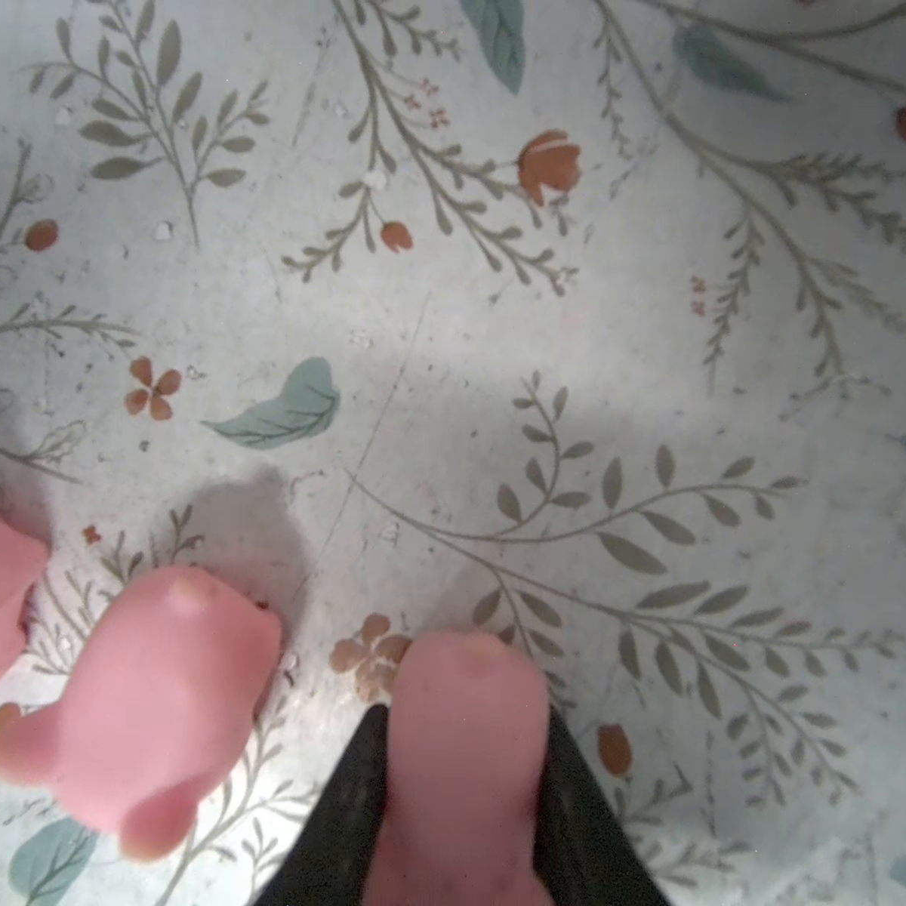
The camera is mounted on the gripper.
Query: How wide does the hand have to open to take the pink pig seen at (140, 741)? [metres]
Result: 0.030 m
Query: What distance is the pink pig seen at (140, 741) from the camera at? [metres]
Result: Roughly 0.081 m.
